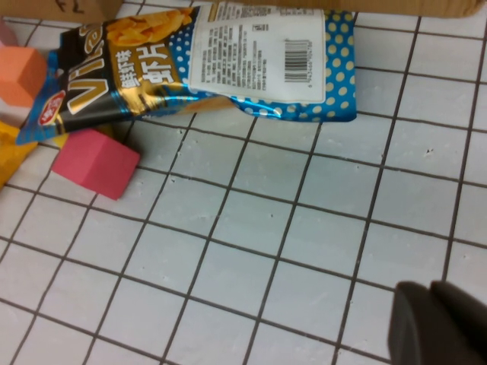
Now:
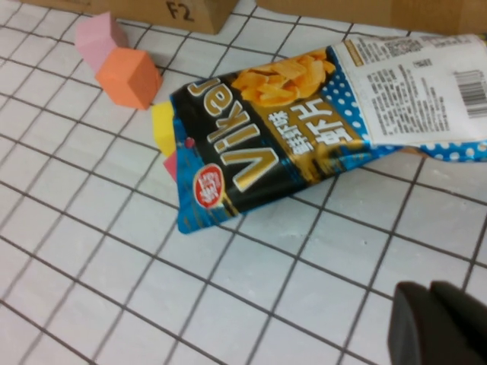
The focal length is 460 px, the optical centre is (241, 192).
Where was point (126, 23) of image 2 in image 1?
[15, 20]
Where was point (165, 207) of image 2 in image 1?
[73, 207]
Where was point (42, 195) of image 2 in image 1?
out of view
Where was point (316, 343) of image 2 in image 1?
[234, 318]
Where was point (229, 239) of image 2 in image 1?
[142, 230]
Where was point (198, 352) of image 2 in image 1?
[120, 346]
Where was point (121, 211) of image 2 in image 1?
[26, 216]
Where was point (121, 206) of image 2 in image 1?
[26, 211]
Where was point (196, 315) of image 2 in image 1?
[115, 310]
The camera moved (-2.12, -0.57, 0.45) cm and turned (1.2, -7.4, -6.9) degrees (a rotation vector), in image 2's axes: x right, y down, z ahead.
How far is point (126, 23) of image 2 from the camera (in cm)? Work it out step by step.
Same point in image 1: (15, 20)
Lens distortion: small
With the camera's turn undone = (15, 20) rotated by (-1.2, 7.4, 6.9) degrees = (106, 18)
Parallax in x = 106 − 126 = -20 px
Pixels from centre = 106 − 241 = -135 px
Depth = (focal length × move right − pixels from centre × move ahead) ÷ parallax = (460 × (-2.12) − (-135) × 0.45) ÷ (-20) = (-975.2 − (-60.75)) ÷ (-20) = -914.45 ÷ (-20) = 45.7 cm
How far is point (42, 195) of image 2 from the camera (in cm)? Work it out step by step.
Same point in image 1: out of view, so can't triangulate
Depth by eye ≈ 37.6 cm
